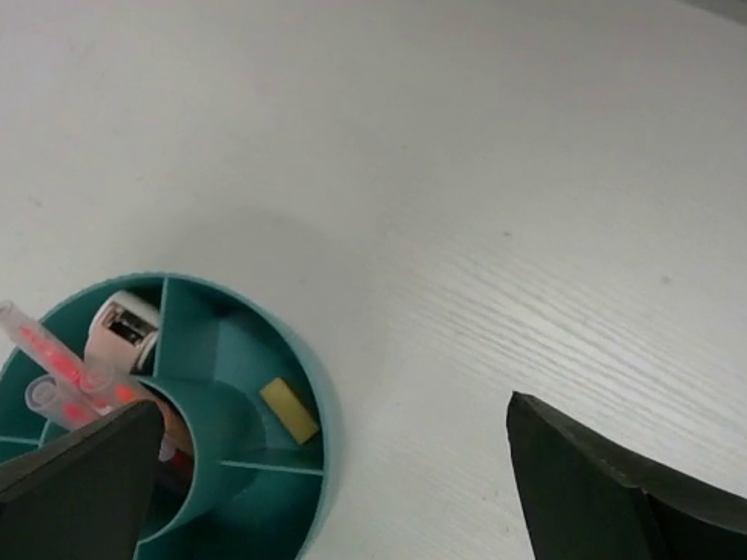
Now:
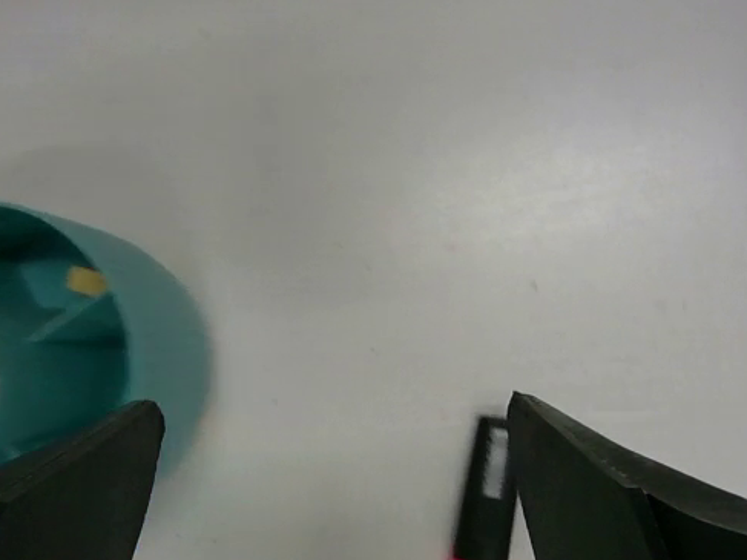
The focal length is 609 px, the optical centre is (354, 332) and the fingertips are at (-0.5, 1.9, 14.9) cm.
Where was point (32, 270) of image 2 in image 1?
[229, 330]
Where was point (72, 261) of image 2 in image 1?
[281, 369]
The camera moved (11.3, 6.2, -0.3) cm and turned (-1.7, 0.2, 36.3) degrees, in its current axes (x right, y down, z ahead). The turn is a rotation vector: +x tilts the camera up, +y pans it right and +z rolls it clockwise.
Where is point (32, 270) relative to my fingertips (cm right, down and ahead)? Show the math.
In image 1: (229, 330)
Lens distortion: small
Corrected for the turn = (229, 330) rotated by (1.7, -0.2, -36.3) degrees = (245, 388)
Disparity in x = 245 - 32 = 213 px
Pixels from centre = 245 - 354 = -109 px
Depth = (focal length * move right - pixels from centre * move ahead) / disparity = (609 * 11.3 - (-109) * (-0.3)) / 213 = (6881.7 - 32.7) / 213 = 6849 / 213 = 32.2 cm
Right of the camera ≈ -17.2 cm
Down from the camera ≈ -3.3 cm
Offset = (right, down, depth) - fingertips = (-17.2, -3.3, 32.2) - (-0.5, 1.9, 14.9) = (-16.7, -5.2, 17.3) cm
Would closing now pinch that exact spot? no
